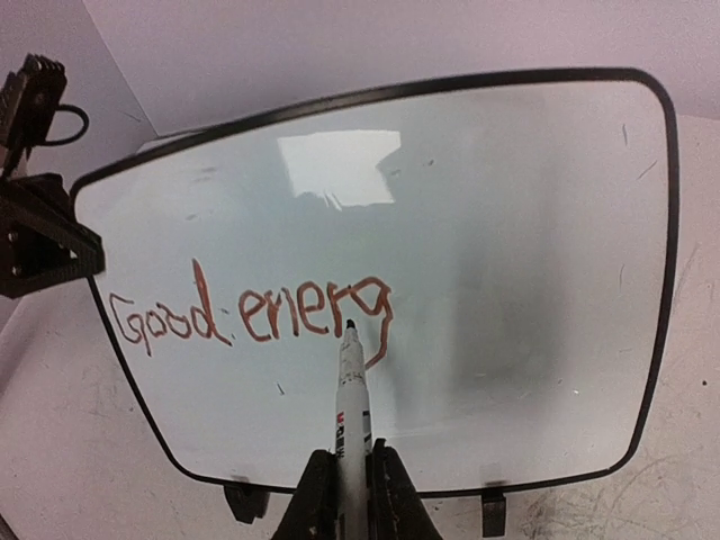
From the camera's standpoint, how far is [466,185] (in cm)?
13.8

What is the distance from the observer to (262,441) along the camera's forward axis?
203 mm

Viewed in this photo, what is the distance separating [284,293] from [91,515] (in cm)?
30.6

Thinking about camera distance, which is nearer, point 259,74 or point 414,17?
point 414,17

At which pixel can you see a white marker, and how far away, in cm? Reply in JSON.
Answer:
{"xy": [352, 388], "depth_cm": 11.2}

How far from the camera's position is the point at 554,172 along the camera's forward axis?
129 millimetres

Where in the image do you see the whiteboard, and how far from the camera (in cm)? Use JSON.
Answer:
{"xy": [518, 214], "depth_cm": 13.8}

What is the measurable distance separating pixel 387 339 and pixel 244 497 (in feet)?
0.49

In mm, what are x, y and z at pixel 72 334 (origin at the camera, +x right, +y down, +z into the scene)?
(-362, 81, 411)

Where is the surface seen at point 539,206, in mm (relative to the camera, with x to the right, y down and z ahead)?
(72, -25, 135)

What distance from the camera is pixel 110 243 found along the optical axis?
17.9 cm

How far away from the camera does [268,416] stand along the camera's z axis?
0.641ft

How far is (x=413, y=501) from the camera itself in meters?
0.07

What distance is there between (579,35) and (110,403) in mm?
728

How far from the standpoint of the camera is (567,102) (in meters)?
0.12

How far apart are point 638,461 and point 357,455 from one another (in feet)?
0.72

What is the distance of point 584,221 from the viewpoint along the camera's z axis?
5.22 inches

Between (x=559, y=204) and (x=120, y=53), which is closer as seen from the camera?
(x=559, y=204)

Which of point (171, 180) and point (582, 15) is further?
point (582, 15)
